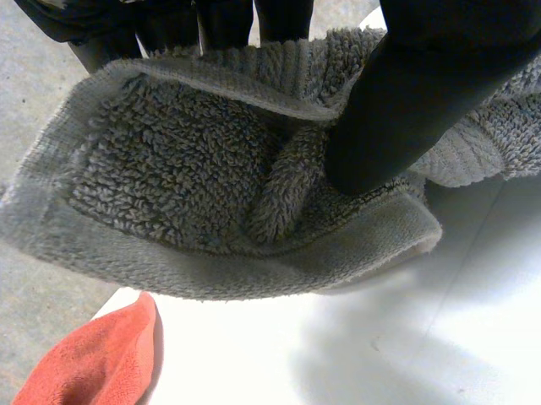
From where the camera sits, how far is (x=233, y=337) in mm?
282

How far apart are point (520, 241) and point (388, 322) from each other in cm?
8.6

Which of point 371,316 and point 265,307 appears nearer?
point 371,316

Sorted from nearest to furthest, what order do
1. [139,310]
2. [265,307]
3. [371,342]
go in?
[371,342] → [265,307] → [139,310]

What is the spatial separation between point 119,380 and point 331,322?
20.9 centimetres

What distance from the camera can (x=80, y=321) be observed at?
58.0cm

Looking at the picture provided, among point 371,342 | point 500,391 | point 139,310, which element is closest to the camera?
point 500,391

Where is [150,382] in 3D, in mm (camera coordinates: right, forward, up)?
(-115, 313, -169)

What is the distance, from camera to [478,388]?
0.149 meters

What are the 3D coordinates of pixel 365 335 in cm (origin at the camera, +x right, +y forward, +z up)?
(5.8, 20.4, -8.0)

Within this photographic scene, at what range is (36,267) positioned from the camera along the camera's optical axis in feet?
1.779

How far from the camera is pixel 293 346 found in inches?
9.18

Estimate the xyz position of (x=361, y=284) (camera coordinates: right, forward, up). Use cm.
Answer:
(6.4, 23.4, -5.6)

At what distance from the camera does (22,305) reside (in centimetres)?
53.5

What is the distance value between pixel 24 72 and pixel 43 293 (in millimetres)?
359

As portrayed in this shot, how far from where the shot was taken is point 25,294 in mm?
537

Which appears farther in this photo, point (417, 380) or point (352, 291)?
point (352, 291)

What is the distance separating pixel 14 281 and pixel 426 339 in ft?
1.998

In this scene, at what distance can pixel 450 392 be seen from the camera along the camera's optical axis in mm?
154

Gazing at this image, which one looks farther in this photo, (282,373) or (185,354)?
(185,354)

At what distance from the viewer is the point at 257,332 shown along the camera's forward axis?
0.881 feet

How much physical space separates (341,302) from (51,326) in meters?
0.550

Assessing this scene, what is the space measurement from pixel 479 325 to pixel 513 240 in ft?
0.179
